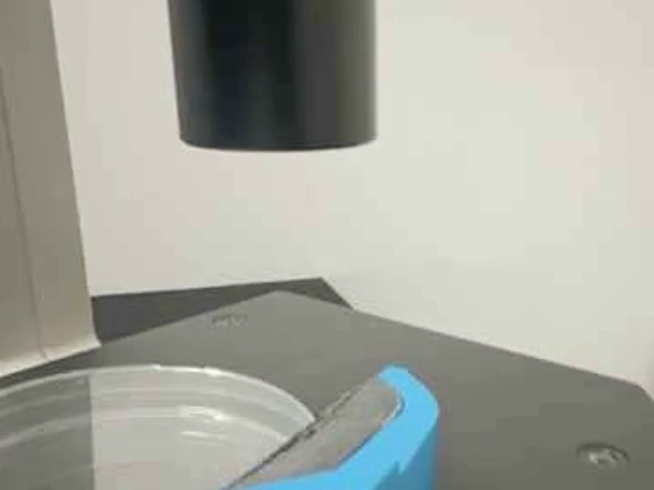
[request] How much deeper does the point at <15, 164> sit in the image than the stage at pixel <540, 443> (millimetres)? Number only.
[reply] 92
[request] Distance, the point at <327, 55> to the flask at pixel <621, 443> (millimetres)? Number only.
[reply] Not in view
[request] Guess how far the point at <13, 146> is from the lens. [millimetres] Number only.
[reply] 291
